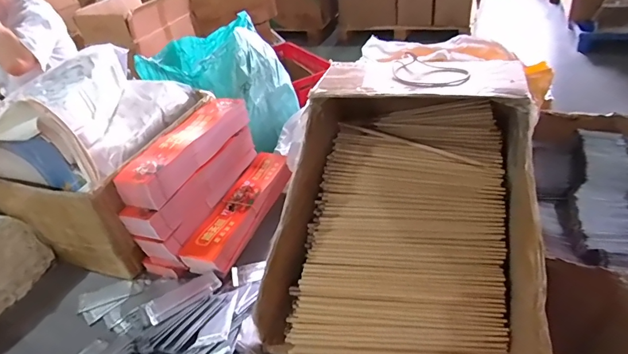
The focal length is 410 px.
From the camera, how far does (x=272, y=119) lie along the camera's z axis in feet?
3.848

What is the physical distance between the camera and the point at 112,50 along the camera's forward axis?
92.7 centimetres

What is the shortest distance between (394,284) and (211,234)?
363 mm

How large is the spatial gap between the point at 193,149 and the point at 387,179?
371mm

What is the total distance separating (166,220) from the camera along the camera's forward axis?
73.6 cm

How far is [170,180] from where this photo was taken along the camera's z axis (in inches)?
28.56

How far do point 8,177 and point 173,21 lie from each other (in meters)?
1.583

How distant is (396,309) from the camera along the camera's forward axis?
603 mm

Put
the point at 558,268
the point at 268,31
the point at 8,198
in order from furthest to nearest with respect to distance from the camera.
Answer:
the point at 268,31, the point at 8,198, the point at 558,268

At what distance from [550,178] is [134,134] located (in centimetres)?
93.4

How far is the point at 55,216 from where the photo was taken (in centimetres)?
72.9

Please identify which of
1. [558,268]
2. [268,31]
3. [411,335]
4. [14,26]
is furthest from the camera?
[268,31]

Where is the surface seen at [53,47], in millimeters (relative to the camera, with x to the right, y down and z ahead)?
(-815, -402, 1269)

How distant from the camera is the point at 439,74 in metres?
0.705

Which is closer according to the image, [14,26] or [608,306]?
[608,306]

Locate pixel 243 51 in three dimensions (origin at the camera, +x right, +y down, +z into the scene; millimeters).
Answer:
(-182, -326, 1055)

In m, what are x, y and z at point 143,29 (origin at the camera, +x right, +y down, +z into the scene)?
(-0.841, -0.728, 2.001)

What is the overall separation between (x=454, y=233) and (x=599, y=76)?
7.381 feet

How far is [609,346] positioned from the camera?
2.367 feet

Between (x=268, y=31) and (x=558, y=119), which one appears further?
(x=268, y=31)

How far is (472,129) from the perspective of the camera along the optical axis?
736 mm

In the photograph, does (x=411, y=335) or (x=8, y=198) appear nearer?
(x=411, y=335)

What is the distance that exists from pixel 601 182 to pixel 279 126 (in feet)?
2.701
